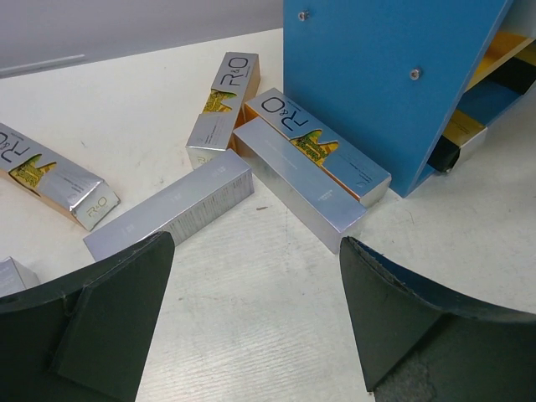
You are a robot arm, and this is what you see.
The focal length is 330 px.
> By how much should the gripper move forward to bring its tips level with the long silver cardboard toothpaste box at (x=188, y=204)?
Around 11.5 cm
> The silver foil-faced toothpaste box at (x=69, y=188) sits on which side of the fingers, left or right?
Left
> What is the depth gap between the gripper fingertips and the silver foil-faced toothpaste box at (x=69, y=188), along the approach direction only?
Around 13.7 cm
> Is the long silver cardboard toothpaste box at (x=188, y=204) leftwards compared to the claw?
Yes
